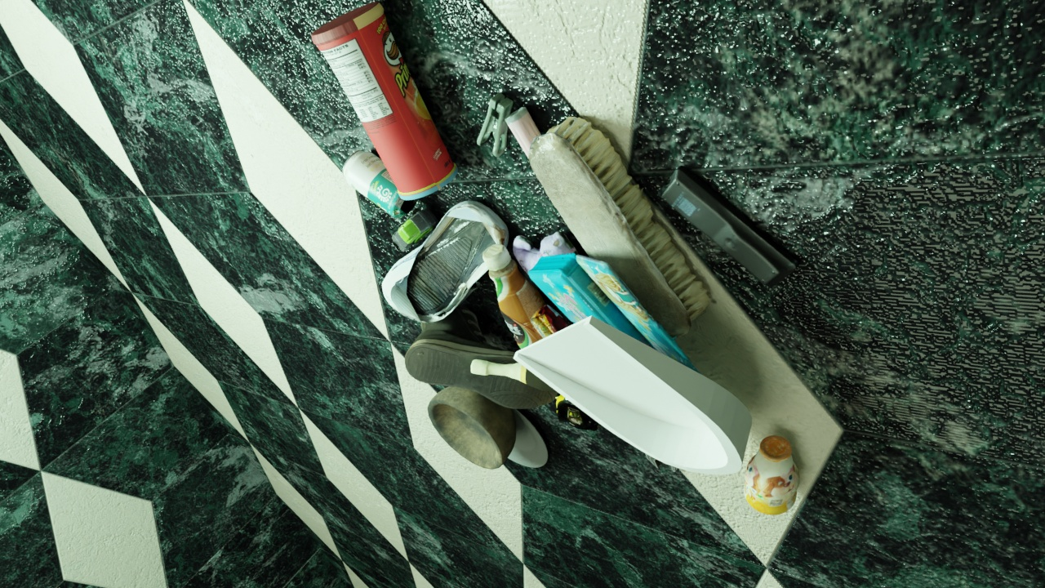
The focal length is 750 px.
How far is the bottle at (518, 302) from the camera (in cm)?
98.6
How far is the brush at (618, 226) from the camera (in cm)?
80.3
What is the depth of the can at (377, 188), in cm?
102.8
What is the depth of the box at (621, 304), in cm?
84.3
